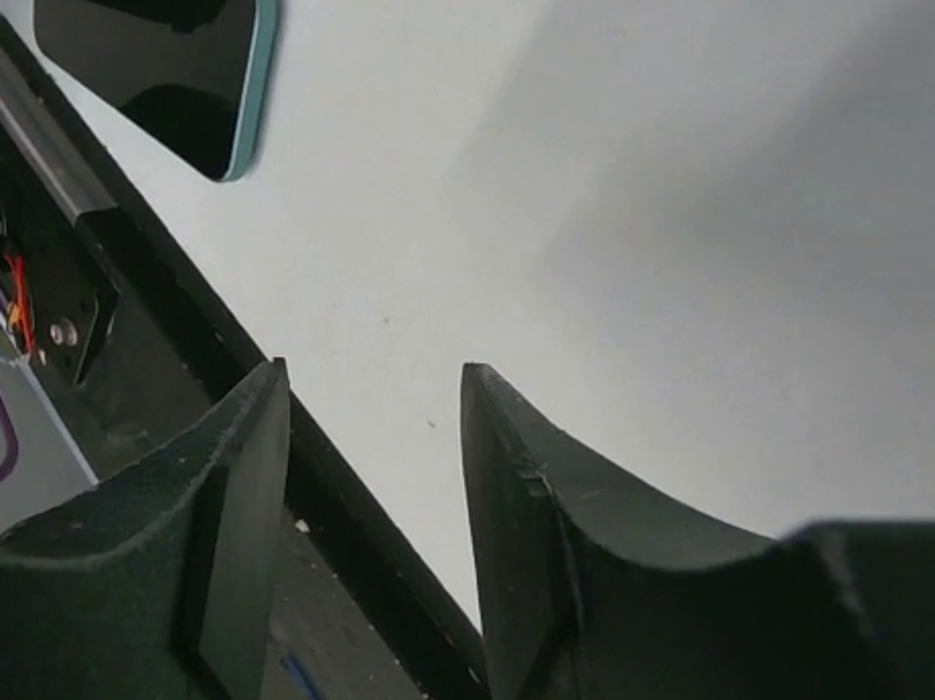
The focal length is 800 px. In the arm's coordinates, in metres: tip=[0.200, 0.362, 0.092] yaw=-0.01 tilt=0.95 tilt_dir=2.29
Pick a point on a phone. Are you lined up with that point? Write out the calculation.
Phone: pixel (165, 21)
Where the gripper would land if lowered vertically: (573, 305)
Gap right in the picture ~ -0.155 m
Gap up in the picture ~ 0.077 m
Picture right, in the arm's axes = (cos(yaw), sin(yaw)) = (cos(-0.01), sin(-0.01)) = (1.000, -0.010)
Picture up, in the arm's axes = (-sin(yaw), cos(yaw)) = (0.010, 1.000)
Move = gap right * picture right + gap up * picture up = -0.155 * (1.000, -0.010) + 0.077 * (0.010, 1.000) = (-0.154, 0.079) m
Target = tip + move = (0.200, 0.362) + (-0.154, 0.079) = (0.046, 0.441) m
Distance to move = sqrt((-0.154)**2 + 0.079**2) = 0.173 m
Lined up (within 0.02 m)? 0.173 >= 0.02, so no
